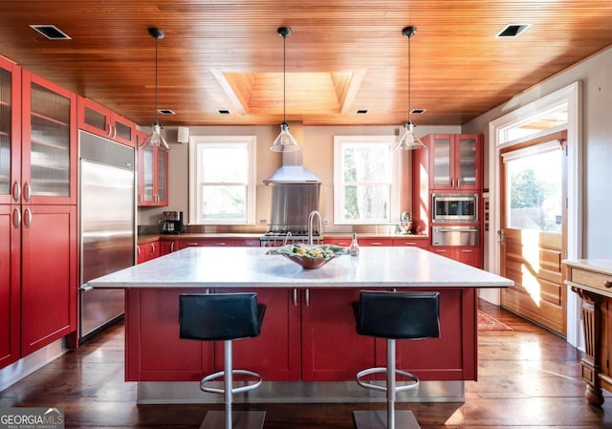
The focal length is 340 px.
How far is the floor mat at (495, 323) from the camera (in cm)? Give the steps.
Edge pixels: (477, 311), (512, 329)
Physical span ≈ 43.9 cm
Apparent span = √((512 − 477)² + (329 − 311)²) = 39 px
Distance = focal length × physical span / apparent span = 340 × 43.9 / 39 = 382.7 cm
